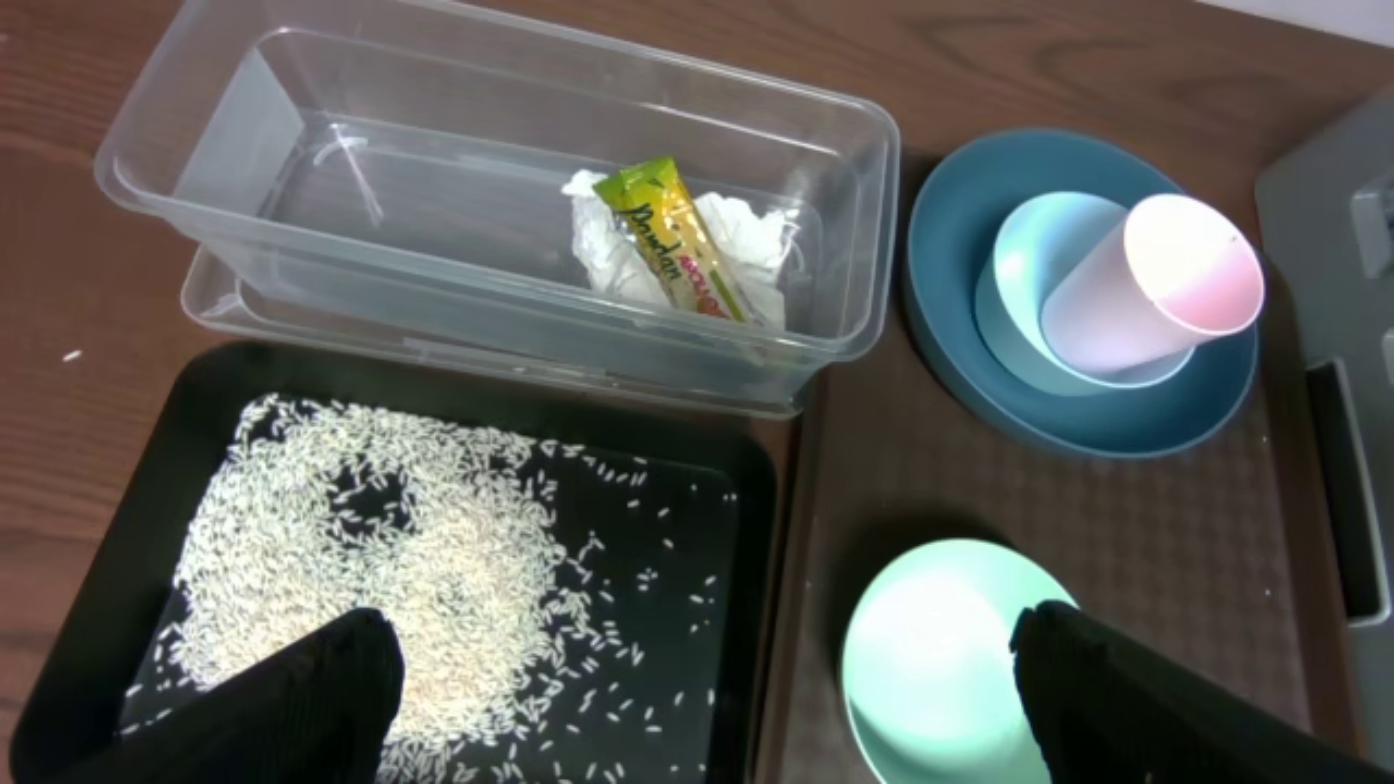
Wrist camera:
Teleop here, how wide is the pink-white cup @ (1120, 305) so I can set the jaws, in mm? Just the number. 68
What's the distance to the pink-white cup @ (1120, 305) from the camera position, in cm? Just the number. 33.4
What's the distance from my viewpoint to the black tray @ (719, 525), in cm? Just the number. 35.3
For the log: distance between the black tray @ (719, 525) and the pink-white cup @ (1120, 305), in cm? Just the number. 21.9
